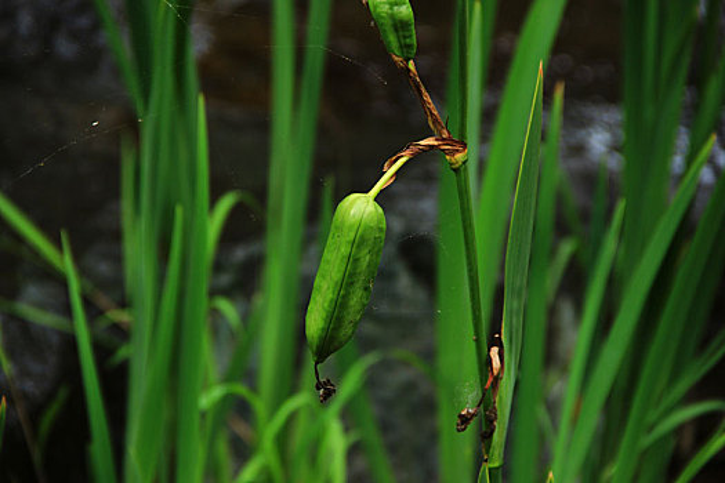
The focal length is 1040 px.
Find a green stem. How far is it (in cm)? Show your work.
Position in the image: (472, 265)
Edges: (461, 166), (481, 389)
Size in the image = √((481 − 461)² + (389 − 166)²) = 224 px
Real size ≈ 6.8 cm
Distance = focal length × real size ÷ size in the image = 1040 × 6.8 ÷ 224 = 31.6 cm
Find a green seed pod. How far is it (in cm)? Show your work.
Position in the image: (344, 275)
Edges: (318, 363), (368, 195)
Size in the image = √((368 − 318)² + (363 − 195)²) = 175 px
Real size ≈ 5.2 cm
Distance = focal length × real size ÷ size in the image = 1040 × 5.2 ÷ 175 = 30.9 cm
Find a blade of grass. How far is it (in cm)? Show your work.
Position in the image: (517, 271)
Edges: (497, 469), (539, 64)
Size in the image = √((539 − 497)² + (469 − 64)²) = 407 px
Real size ≈ 14.9 cm
Distance = focal length × real size ÷ size in the image = 1040 × 14.9 ÷ 407 = 38.1 cm
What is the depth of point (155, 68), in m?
0.50
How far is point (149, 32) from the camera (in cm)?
50.3
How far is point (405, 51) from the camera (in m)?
0.30
